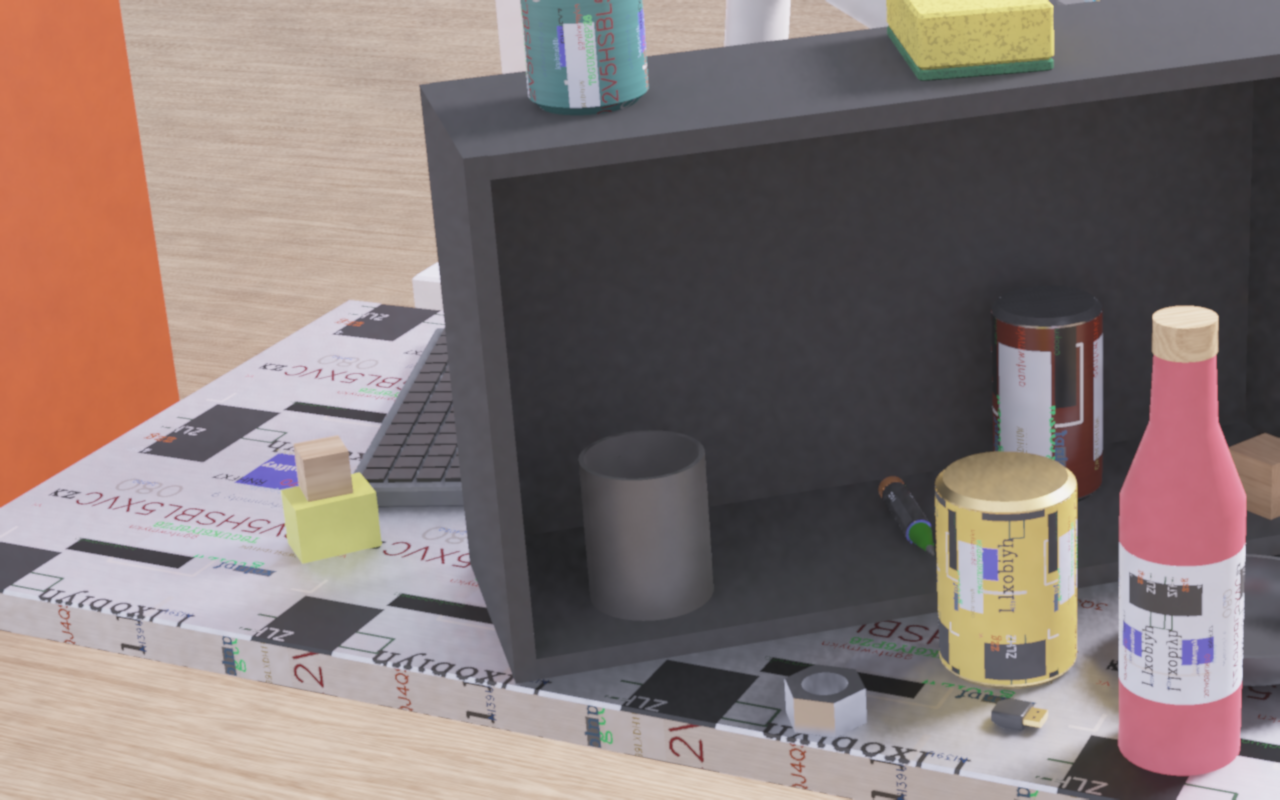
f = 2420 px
- Find the distance between the bottle seen at x=1181, y=565 and the camera. Answer in a sentence.
- It's roughly 1.16 metres from the lens.
- how far away is the can seen at x=1049, y=378 from the camera in this shot
Answer in a sentence.
- I'd estimate 1.43 metres.
- depth from camera for the cube seen at x=323, y=468
Answer in a sentence.
- I'd say 1.49 metres.
- How far does the block seen at x=331, y=522 lie from the point of view of this shot? Answer in a sentence.
- It's 1.50 metres away.
- Distance between the block seen at x=331, y=522 and the cube seen at x=323, y=468 please
Answer in a sentence.
- My estimate is 0.03 metres.
- what's the real distance the bottle seen at x=1181, y=565 to the can seen at x=1049, y=378
Tell me briefly.
- approx 0.29 metres
- what is distance of the surface at x=928, y=499 to the camera
Answer in a sentence.
- I'd estimate 1.49 metres.
